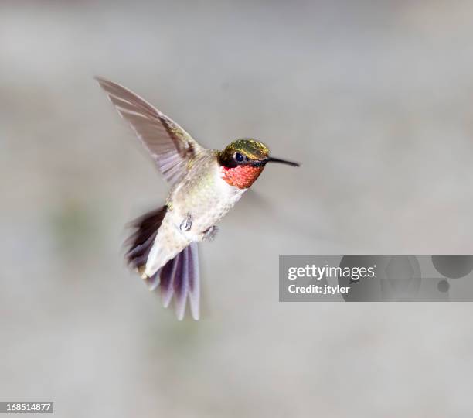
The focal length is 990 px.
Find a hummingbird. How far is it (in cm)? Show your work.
Location: (185, 197)
Edges: (181, 128), (181, 318)
Size in pixels = 318 - 128 = 190 px
Physical size ≈ 7.3 cm
Depth = focal length × physical size / size in pixels = 990 × 7.3 / 190 = 38.0 cm
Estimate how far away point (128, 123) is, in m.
0.36
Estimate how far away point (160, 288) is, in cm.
39.4
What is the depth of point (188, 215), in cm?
37.3
